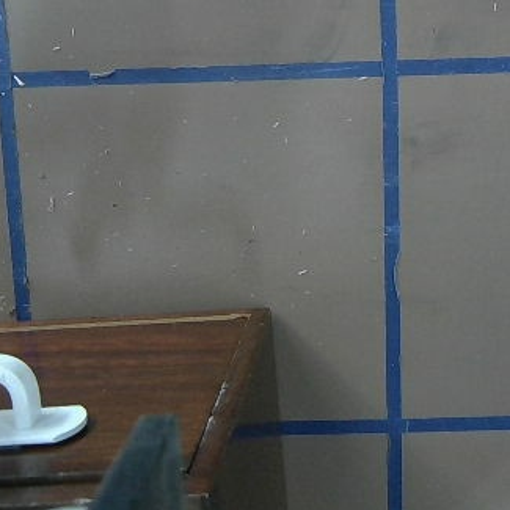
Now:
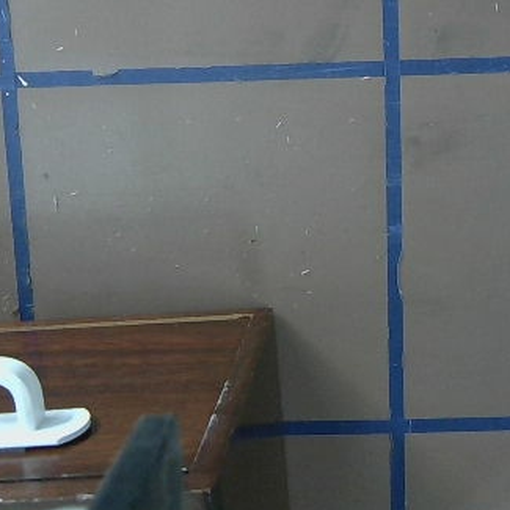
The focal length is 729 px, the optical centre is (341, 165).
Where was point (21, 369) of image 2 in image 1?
[18, 367]
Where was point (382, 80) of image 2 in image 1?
[379, 80]
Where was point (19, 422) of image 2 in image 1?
[15, 419]
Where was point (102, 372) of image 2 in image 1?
[100, 373]
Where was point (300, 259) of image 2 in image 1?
[298, 259]
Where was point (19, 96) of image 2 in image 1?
[15, 96]
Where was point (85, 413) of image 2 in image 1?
[82, 410]
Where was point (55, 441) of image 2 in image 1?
[52, 439]
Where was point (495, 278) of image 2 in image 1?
[492, 278]
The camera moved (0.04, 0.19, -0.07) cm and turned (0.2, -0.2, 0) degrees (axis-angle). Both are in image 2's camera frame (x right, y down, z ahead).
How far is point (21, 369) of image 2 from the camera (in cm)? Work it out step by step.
Same point in image 1: (18, 367)
Lens distortion: small
With the camera's turn undone = (18, 367) rotated by (-0.2, 0.2, 0) degrees = (21, 369)
Disparity in x = 21 - 21 = 0 px, too small to triangulate
Depth by eye ≈ 35.1 cm
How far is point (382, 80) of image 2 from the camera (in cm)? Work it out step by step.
Same point in image 1: (379, 80)
Lens distortion: small
With the camera's turn undone = (379, 80) rotated by (-0.2, 0.2, 0) degrees = (382, 83)
Disparity in y = 83 - 80 = 3 px, too small to triangulate
Depth by eye ≈ 45.7 cm
